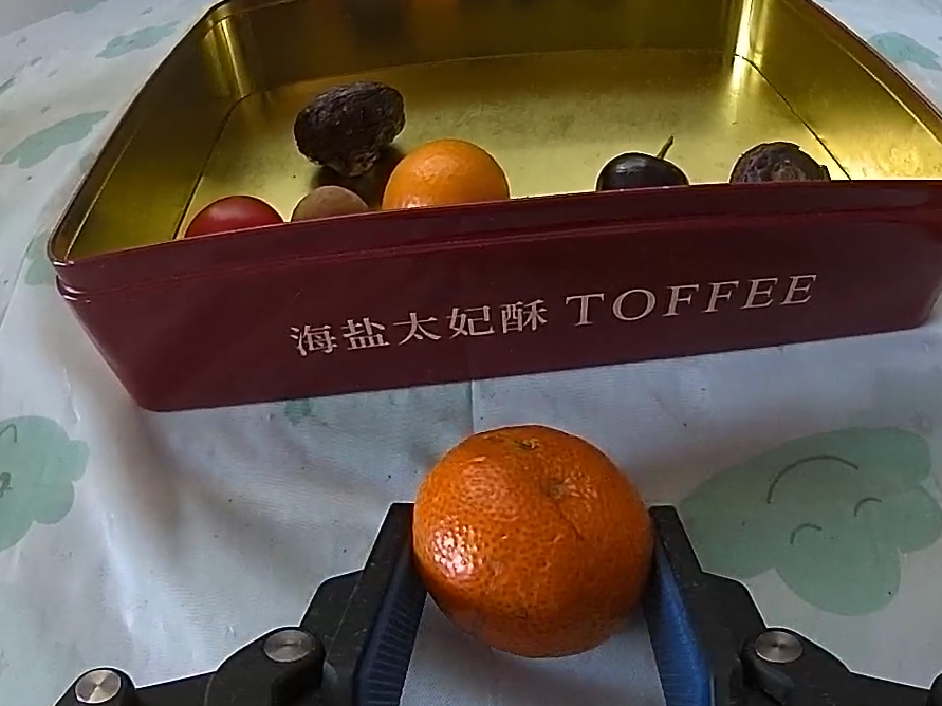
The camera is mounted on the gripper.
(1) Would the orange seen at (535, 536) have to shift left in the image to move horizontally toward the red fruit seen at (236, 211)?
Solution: yes
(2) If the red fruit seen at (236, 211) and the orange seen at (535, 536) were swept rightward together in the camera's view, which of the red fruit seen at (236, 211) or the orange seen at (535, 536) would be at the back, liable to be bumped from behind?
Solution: the red fruit
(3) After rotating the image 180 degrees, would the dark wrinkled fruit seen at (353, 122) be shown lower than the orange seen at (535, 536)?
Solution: yes
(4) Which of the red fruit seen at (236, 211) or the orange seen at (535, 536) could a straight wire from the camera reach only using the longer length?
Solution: the red fruit
